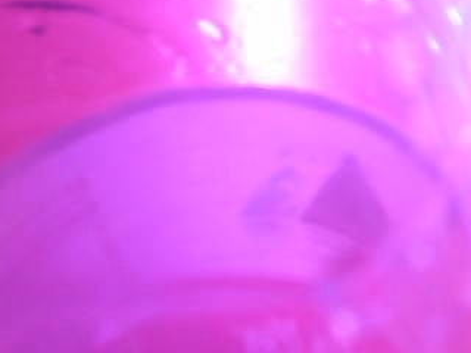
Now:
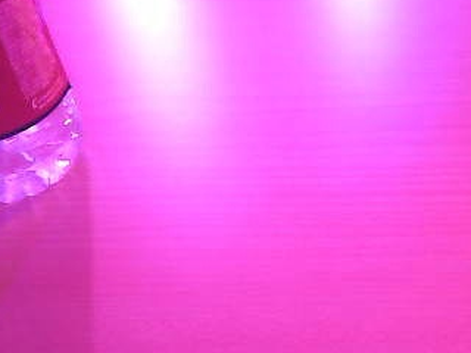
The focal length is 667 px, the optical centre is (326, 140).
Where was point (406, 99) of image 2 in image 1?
out of view
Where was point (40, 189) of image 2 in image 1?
out of view
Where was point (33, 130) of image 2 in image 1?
out of view
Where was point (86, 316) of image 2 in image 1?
out of view
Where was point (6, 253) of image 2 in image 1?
out of view
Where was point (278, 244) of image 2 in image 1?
out of view
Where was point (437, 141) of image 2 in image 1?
out of view
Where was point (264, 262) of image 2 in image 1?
out of view
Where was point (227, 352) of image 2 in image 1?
out of view
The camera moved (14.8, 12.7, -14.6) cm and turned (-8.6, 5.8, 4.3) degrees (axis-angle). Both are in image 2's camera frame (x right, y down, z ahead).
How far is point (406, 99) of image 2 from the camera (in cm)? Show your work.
Match in image 1: out of view, so can't triangulate
Depth by eye ≈ 34.2 cm
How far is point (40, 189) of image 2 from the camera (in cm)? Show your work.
Match in image 1: out of view, so can't triangulate
Depth by eye ≈ 29.0 cm
